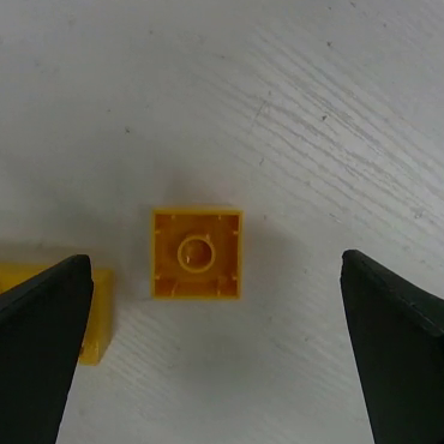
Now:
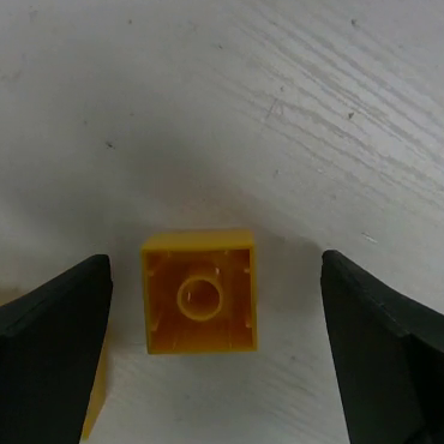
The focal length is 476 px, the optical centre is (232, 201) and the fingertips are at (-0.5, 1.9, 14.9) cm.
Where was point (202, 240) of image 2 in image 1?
[200, 207]
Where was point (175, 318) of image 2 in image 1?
[175, 270]
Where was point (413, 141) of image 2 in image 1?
[373, 141]
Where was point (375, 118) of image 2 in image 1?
[343, 121]
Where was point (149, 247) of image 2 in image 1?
[158, 210]
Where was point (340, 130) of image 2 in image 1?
[315, 129]
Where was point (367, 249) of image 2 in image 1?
[334, 228]
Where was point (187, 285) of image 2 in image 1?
[186, 242]
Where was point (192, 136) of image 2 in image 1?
[196, 127]
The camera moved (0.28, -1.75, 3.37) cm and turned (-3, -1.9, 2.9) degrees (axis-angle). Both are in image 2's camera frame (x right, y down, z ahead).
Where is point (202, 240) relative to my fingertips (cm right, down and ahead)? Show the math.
Same point in image 1: (200, 207)
Lens distortion: small
Corrected for the turn = (200, 207) rotated by (3, 1.9, -2.9) degrees = (216, 183)
Parallax in y = 183 - 240 = -57 px
Pixels from centre = 183 - 201 = -18 px
Depth = (focal length × move down - pixels from centre × move ahead) / parallax = (476 × (-1.75) - (-18) × 3.37) / (-57) = (-833 - (-60.66)) / (-57) = -772.34 / (-57) = 13.5 cm
Right of the camera = (x - centre x) × depth / focal length = (202 - 232) × 13.5 / 476 = -0.9 cm
Down from the camera = (y - centre y) × depth / focal length = (240 - 201) × 13.5 / 476 = 1.1 cm
Offset = (right, down, depth) - fingertips = (-0.9, 1.1, 13.5) - (-0.5, 1.9, 14.9) = (-0.4, -0.8, -1.4) cm
Between the fingers? maybe
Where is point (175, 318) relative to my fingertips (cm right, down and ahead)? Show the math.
Same point in image 1: (175, 270)
Lens distortion: small
Corrected for the turn = (175, 270) rotated by (3, 1.9, -2.9) degrees = (194, 247)
Parallax in y = 247 - 318 = -71 px
Pixels from centre = 247 - 201 = 46 px
Depth = (focal length × move down - pixels from centre × move ahead) / parallax = (476 × (-1.75) - 46 × 3.37) / (-71) = (-833 - 155.02) / (-71) = -988.02 / (-71) = 13.9 cm
Right of the camera = (x - centre x) × depth / focal length = (175 - 232) × 13.9 / 476 = -1.7 cm
Down from the camera = (y - centre y) × depth / focal length = (318 - 201) × 13.9 / 476 = 3.4 cm
Offset = (right, down, depth) - fingertips = (-1.7, 3.4, 13.9) - (-0.5, 1.9, 14.9) = (-1.2, 1.5, -1.0) cm
Between the fingers? yes
